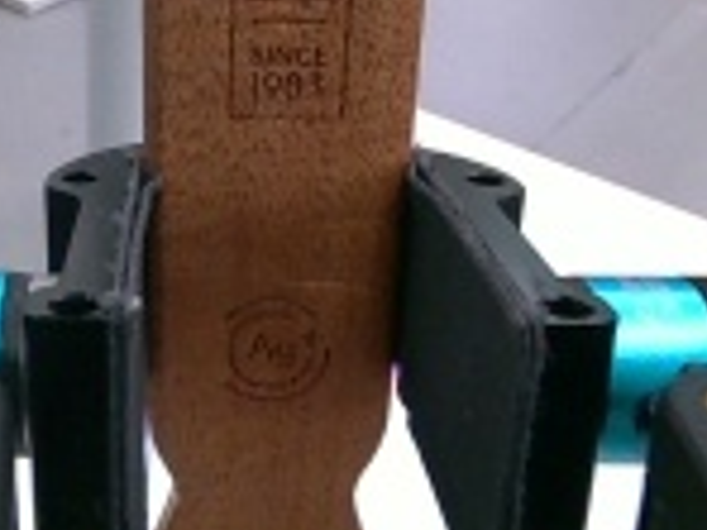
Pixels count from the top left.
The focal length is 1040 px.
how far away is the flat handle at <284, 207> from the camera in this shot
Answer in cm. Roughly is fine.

10 centimetres.

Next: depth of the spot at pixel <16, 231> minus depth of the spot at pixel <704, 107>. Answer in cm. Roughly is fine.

-64 centimetres.

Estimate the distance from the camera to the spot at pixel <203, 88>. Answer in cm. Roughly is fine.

9 centimetres.

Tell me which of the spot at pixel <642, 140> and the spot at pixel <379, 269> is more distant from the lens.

The spot at pixel <642, 140>.

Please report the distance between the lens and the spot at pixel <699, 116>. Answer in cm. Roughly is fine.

226 centimetres.

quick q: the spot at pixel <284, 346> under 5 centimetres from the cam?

No.

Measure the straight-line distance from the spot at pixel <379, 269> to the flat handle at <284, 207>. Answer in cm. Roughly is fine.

1 centimetre.

